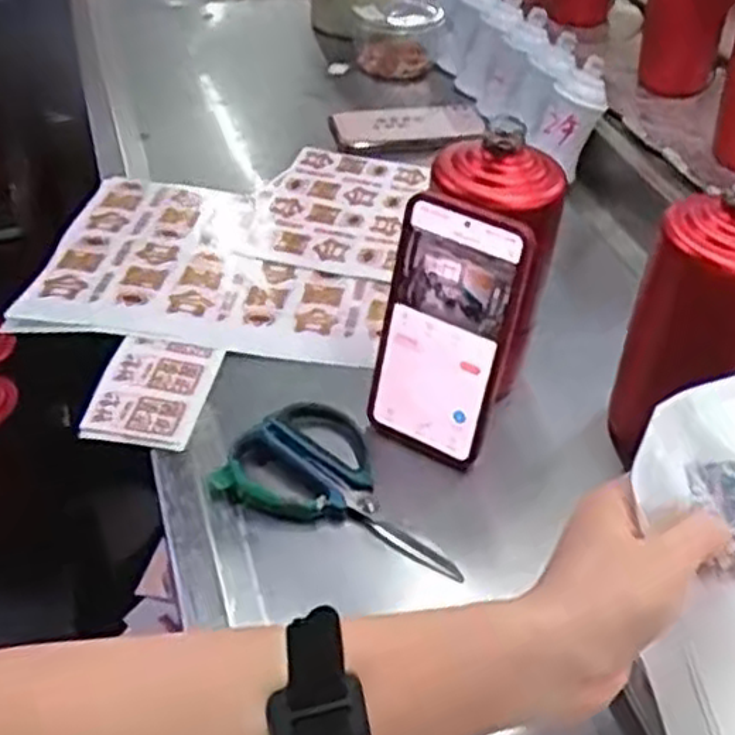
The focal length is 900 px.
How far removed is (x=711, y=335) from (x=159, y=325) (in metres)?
0.383

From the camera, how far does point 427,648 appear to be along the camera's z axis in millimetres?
358

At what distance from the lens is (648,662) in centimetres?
41.7

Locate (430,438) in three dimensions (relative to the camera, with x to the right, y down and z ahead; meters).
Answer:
(0.042, 0.047, 0.594)

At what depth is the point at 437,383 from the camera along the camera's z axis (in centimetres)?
57.6

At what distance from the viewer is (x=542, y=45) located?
95.7 centimetres

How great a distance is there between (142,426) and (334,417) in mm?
126

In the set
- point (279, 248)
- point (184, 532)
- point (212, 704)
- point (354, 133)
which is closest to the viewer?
point (212, 704)

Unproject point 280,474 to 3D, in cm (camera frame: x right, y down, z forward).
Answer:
(-5.5, 6.7, 58.1)

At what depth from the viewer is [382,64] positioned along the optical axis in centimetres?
111.9

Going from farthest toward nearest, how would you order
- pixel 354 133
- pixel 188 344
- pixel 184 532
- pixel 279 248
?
pixel 354 133
pixel 279 248
pixel 188 344
pixel 184 532

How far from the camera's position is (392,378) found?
594mm

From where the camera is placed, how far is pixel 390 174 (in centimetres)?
89.9

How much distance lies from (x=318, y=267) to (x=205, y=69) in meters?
0.721

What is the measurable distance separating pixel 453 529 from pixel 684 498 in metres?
0.168

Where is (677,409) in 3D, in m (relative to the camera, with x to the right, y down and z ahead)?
(0.152, 0.020, 0.434)

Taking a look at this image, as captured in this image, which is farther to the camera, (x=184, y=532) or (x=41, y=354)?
(x=41, y=354)

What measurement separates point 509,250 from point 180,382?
0.828 ft

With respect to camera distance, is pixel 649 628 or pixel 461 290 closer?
pixel 649 628

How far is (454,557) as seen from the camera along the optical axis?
21.62 inches

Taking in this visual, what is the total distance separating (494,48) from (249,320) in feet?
1.747

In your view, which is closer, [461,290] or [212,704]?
[212,704]

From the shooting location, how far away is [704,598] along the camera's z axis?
0.425 meters
